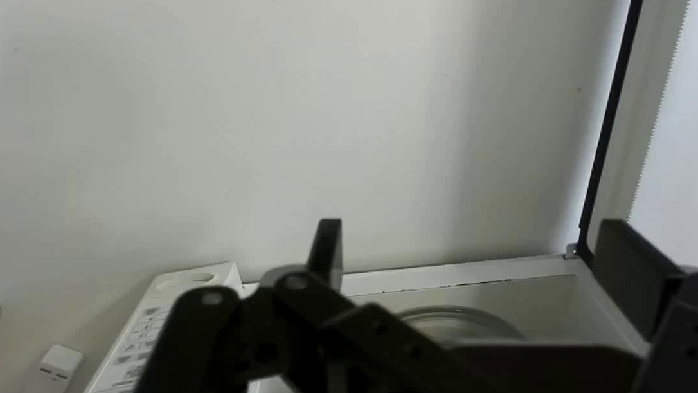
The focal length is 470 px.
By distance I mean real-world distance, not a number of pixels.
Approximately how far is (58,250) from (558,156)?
0.59 m

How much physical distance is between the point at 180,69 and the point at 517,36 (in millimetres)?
340

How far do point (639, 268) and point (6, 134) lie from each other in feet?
1.95

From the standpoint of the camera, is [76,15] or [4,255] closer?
[76,15]

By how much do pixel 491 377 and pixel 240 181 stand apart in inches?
19.09

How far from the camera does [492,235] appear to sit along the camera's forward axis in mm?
569

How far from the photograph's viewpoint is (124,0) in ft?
1.49

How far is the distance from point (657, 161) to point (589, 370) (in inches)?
18.73

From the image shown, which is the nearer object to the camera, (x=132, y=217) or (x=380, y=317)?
(x=380, y=317)

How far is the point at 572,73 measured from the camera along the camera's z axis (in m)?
0.48

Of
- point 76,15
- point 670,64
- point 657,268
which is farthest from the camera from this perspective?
point 76,15

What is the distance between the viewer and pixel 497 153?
1.701 feet

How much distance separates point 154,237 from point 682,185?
0.60 metres

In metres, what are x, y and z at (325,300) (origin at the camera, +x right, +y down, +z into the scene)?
(-0.005, 0.024, 0.111)

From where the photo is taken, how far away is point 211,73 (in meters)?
0.48

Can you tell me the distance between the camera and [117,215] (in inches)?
22.07

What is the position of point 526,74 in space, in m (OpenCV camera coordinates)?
(0.185, -0.127, 0.478)

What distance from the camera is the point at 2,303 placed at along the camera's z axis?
24.19 inches

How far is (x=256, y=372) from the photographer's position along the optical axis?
4.62 inches

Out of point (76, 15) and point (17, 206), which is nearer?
point (76, 15)

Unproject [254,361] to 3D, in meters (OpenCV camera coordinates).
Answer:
(-0.023, 0.040, 0.115)

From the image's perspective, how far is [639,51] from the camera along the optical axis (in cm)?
43.4

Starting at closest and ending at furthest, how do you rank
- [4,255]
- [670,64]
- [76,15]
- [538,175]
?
1. [670,64]
2. [76,15]
3. [538,175]
4. [4,255]
